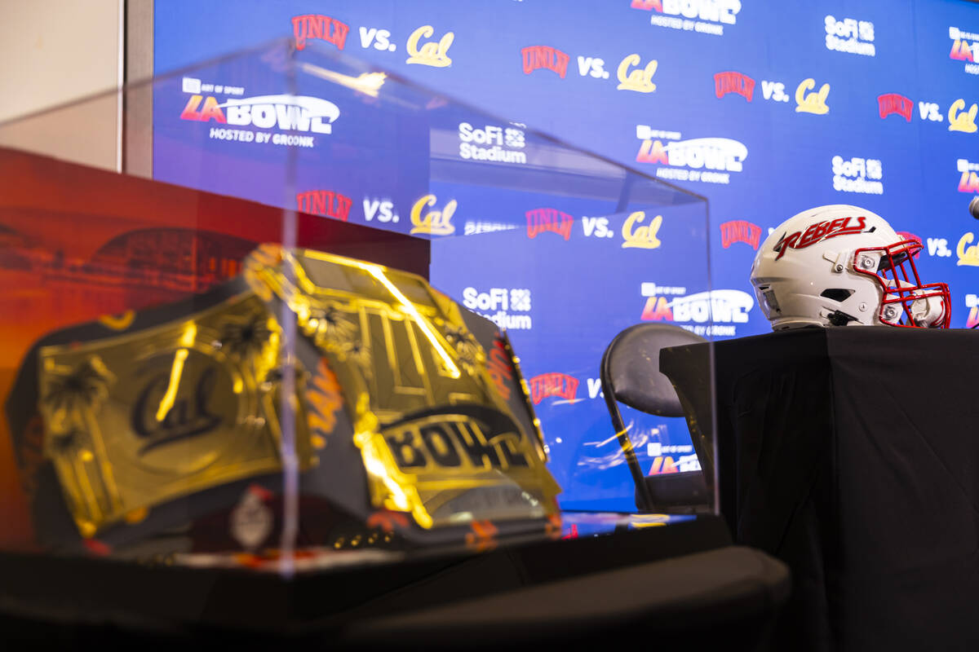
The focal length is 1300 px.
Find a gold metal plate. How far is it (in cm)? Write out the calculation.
Location: (412, 389)
Endpoints: (277, 248), (518, 515)
Span in pixels = √((518 - 277)² + (515 - 248)²) = 360 px
Actual span ≈ 32.3 cm
Depth = focal length · actual span / span in pixels = 1300 · 32.3 / 360 = 116.6 cm
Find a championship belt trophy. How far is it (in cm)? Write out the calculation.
Location: (265, 401)
Endpoints: (11, 428), (532, 412)
Span in pixels = √((532 - 11)² + (428 - 412)²) = 521 px
Actual span ≈ 43.6 cm
Depth = focal length · actual span / span in pixels = 1300 · 43.6 / 521 = 108.8 cm
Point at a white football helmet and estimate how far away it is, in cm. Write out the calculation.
Location: (843, 273)
Endpoints: (755, 257), (946, 292)
Span in pixels = √((946 - 755)² + (292 - 257)²) = 194 px
Actual span ≈ 31.6 cm
Depth = focal length · actual span / span in pixels = 1300 · 31.6 / 194 = 211.8 cm
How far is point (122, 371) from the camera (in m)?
1.091
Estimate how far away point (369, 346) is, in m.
1.144
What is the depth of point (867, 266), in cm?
206.8
